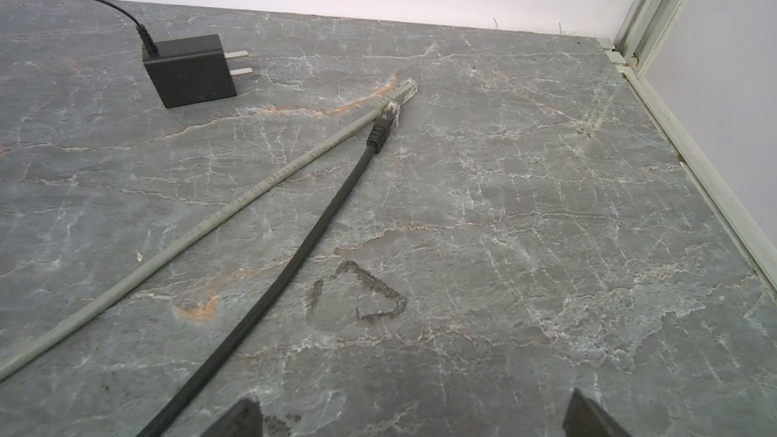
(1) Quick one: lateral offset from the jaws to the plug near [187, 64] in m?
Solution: left by 0.151 m
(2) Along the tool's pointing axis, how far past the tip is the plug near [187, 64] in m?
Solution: 0.199 m
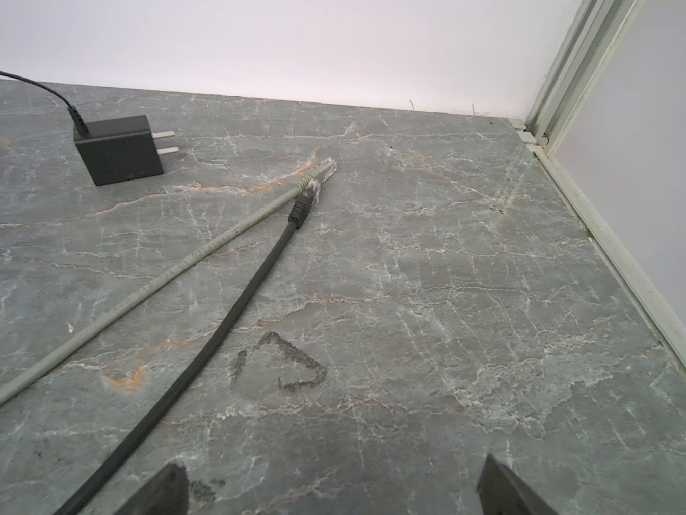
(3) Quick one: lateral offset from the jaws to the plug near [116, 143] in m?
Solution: left by 0.151 m
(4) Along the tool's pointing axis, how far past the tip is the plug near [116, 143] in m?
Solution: 0.200 m
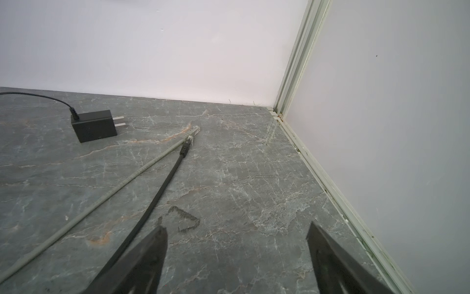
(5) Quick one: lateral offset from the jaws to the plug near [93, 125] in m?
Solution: left by 0.216 m
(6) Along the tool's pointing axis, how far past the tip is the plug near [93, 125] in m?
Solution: 0.175 m
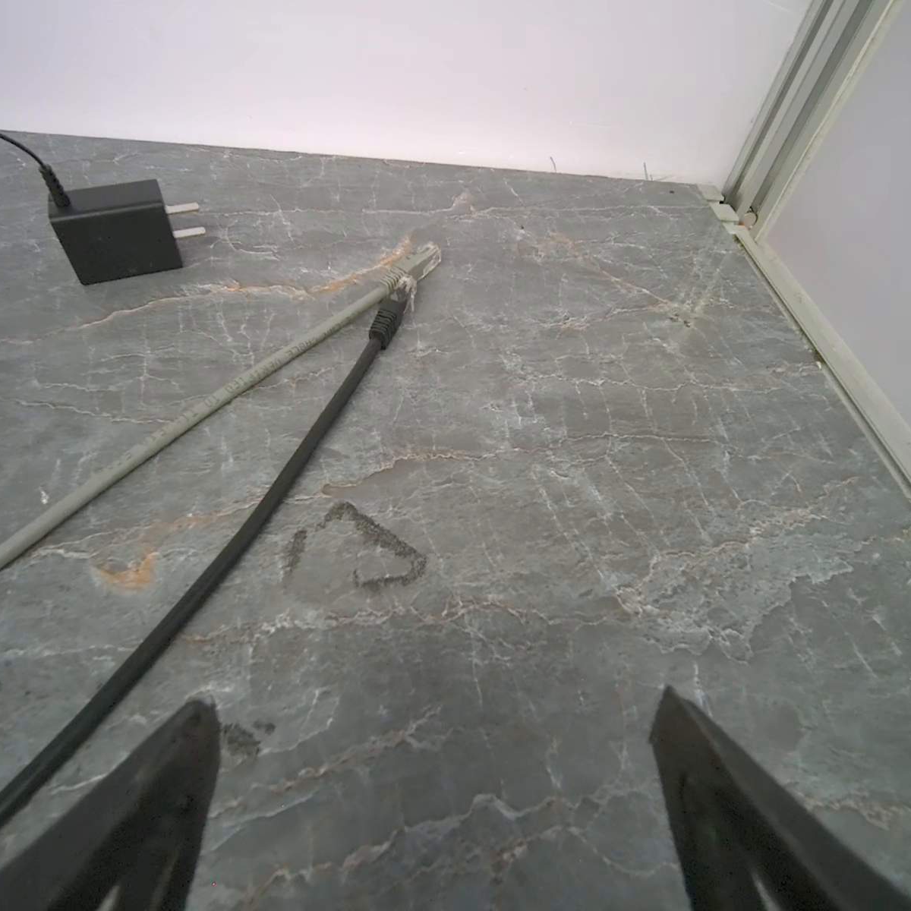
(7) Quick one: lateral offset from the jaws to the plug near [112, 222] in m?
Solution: left by 0.151 m
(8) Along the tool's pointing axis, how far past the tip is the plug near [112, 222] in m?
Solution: 0.199 m
